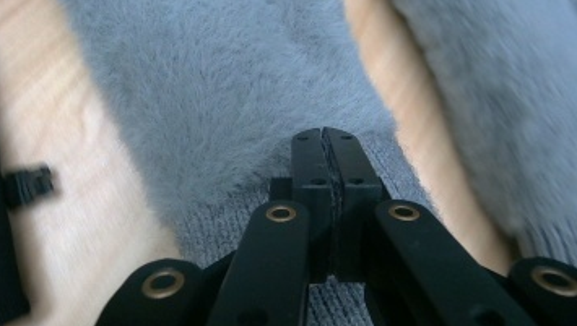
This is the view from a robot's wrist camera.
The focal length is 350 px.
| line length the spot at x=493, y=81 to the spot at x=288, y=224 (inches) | 4 |
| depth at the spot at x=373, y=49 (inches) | 6 |
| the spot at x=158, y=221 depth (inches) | 5 |
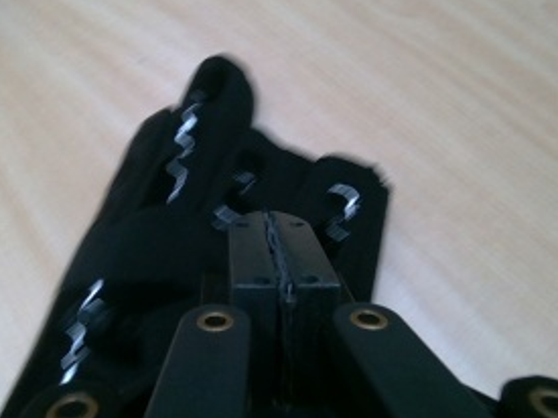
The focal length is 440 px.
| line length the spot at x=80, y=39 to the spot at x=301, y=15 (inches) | 4 |
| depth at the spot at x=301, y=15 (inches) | 8 |
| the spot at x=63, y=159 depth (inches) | 6 |
